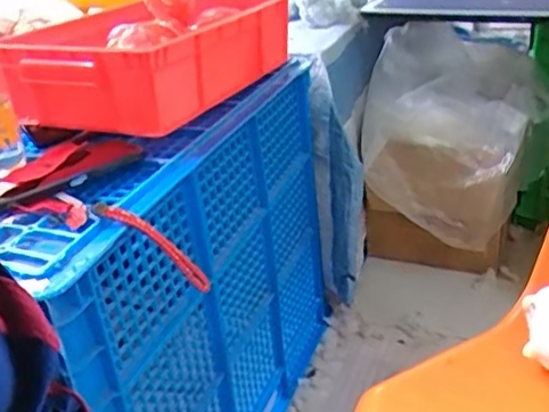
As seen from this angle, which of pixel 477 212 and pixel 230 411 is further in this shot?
pixel 477 212

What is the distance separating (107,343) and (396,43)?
79.0cm

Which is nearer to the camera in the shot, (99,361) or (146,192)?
(99,361)

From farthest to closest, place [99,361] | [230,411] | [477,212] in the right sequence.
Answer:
1. [477,212]
2. [230,411]
3. [99,361]

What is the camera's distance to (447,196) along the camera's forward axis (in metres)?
1.15

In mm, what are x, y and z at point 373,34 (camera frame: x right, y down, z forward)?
(170, -296, 1092)

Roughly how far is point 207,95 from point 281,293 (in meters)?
0.33

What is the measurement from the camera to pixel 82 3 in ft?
3.87

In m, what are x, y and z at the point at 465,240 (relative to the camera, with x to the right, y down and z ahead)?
(0.348, 0.063, 1.156)

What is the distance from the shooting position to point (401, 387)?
2.129 feet

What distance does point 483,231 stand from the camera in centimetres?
116.8

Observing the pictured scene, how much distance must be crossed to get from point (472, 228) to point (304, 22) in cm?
48.6

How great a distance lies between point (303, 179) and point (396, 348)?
38.4 centimetres

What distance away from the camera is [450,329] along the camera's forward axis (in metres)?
1.15

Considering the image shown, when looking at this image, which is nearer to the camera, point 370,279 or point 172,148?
point 172,148

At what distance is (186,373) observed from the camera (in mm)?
724

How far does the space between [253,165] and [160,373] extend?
28.8 centimetres

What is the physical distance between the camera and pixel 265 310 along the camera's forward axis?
3.034 feet

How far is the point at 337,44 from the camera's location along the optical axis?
1080mm

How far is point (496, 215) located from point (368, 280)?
0.884ft

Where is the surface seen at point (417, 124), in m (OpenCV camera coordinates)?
(0.250, -0.142, 1.106)

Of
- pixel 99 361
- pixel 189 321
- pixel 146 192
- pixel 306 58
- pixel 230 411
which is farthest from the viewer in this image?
pixel 306 58

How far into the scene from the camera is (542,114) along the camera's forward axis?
1201 millimetres
